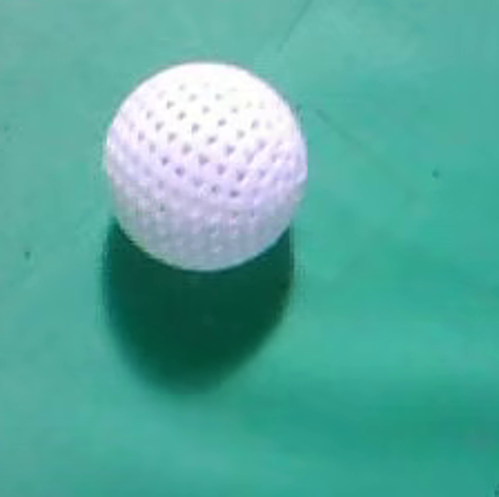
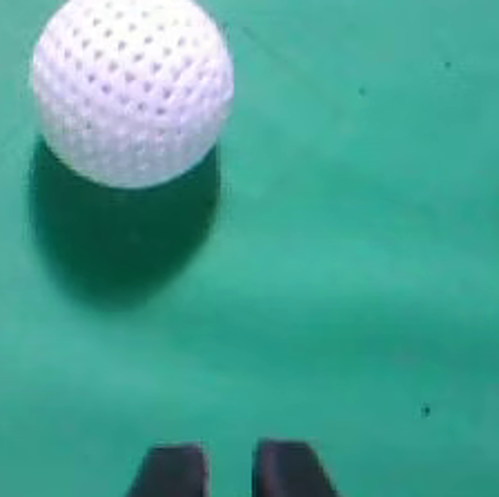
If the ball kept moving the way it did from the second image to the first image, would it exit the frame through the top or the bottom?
The bottom.
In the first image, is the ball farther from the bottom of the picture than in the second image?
No.
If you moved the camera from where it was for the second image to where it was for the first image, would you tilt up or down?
Up.
